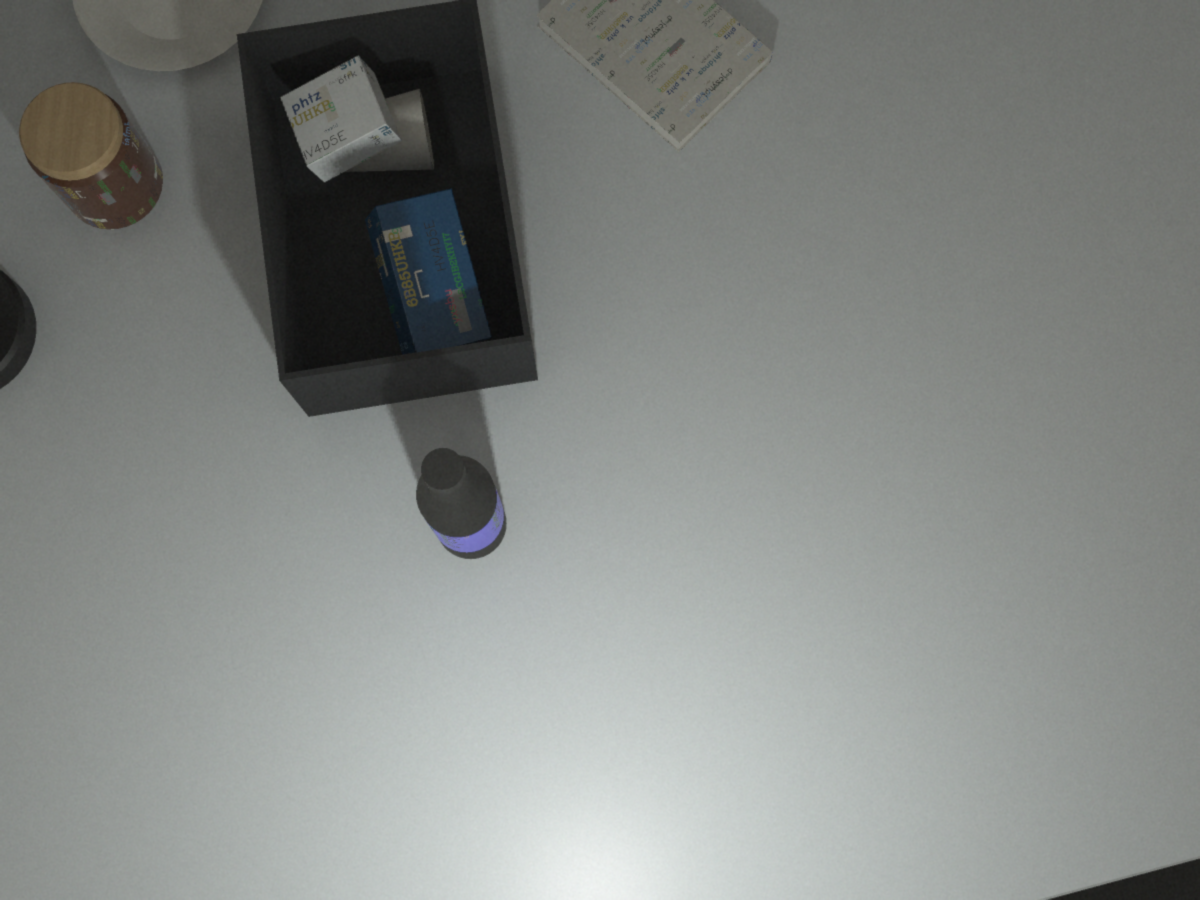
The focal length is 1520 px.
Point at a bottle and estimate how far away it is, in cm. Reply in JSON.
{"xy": [460, 504], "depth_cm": 110.9}
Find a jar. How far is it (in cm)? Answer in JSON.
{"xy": [91, 155], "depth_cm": 122.6}
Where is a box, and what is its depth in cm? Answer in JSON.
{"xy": [340, 119], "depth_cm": 125.2}
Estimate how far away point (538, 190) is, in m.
1.35
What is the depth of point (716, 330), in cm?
131.9
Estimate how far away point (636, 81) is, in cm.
134.7
